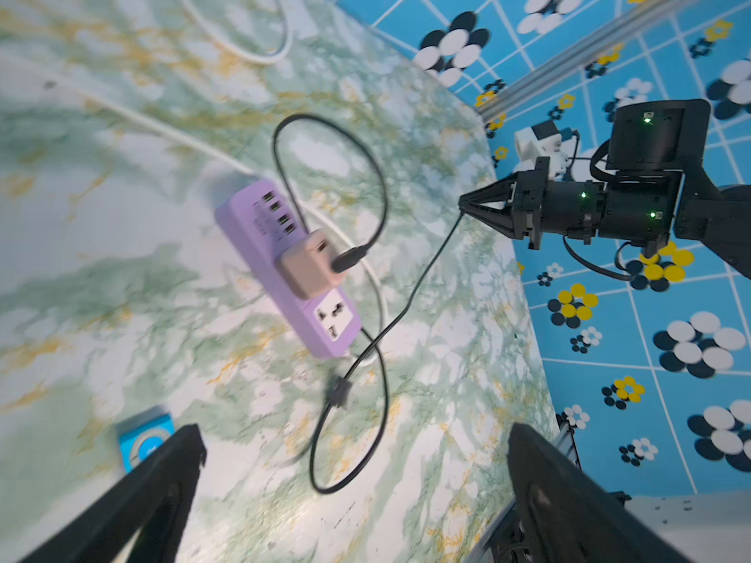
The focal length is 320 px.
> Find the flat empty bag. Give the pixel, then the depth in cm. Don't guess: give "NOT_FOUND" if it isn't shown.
NOT_FOUND
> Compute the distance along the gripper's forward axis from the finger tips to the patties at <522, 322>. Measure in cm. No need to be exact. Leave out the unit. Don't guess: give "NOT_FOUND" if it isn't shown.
NOT_FOUND
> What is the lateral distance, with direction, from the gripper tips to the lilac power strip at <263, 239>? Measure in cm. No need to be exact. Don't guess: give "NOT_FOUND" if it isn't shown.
7 left
